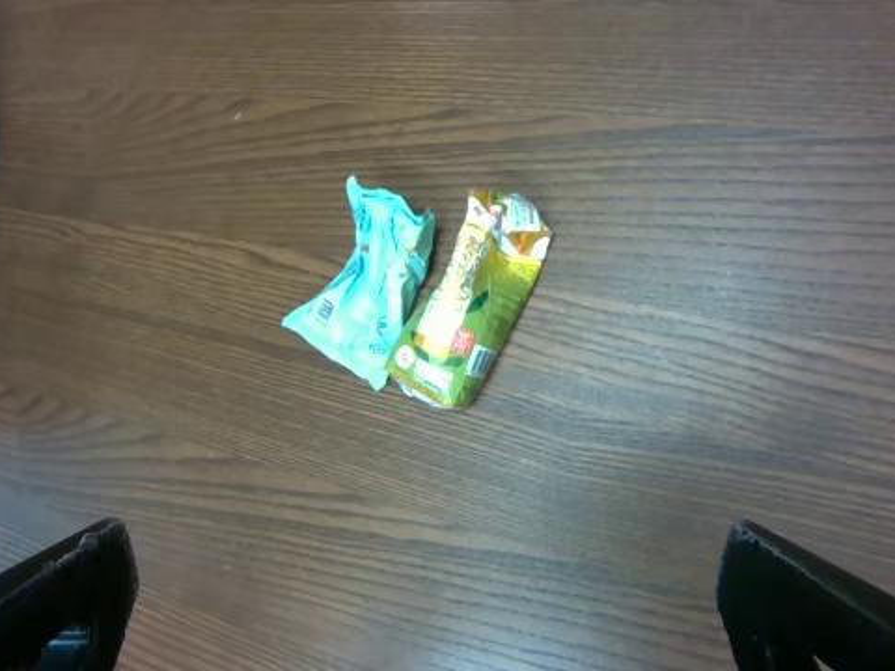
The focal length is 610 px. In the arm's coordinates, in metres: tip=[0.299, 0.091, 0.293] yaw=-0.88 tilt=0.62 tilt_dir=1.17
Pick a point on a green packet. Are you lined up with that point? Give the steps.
Green packet: pixel (452, 342)
Spot straight below the gripper: (573, 440)
Error right in the image ≈ -0.067 m
Error up in the image ≈ 0.060 m
Image right, in the arm's axes = (cos(yaw), sin(yaw)) = (cos(-0.88), sin(-0.88)) = (0.637, -0.771)
Image up, in the arm's axes = (-sin(yaw), cos(yaw)) = (0.771, 0.637)
Move = error right × image right + error up × image up = -0.067 × (0.637, -0.771) + 0.060 × (0.771, 0.637) = (0.004, 0.090) m
Target = tip + move = (0.299, 0.091) + (0.004, 0.090) = (0.303, 0.181) m
Length of the move = √(0.004² + 0.090²) = 0.090 m
Lined up (within 0.02 m)? 0.090 ≥ 0.02, so no
